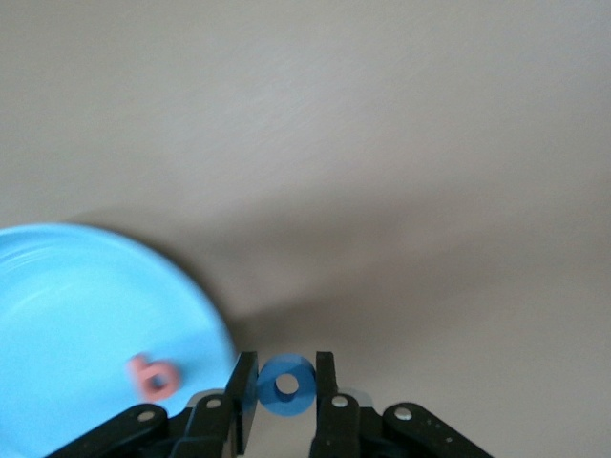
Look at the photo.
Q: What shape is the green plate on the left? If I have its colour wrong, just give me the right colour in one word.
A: Blue
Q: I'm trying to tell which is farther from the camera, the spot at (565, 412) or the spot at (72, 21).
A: spot at (565, 412)
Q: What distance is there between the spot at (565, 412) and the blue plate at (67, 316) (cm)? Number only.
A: 34.5
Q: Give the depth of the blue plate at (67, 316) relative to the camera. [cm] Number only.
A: 22.8
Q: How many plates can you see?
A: Just one
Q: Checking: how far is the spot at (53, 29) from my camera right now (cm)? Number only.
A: 20.6
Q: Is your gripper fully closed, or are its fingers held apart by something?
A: Its fingers are partly open, held apart by a blue ring-shaped piece between them.
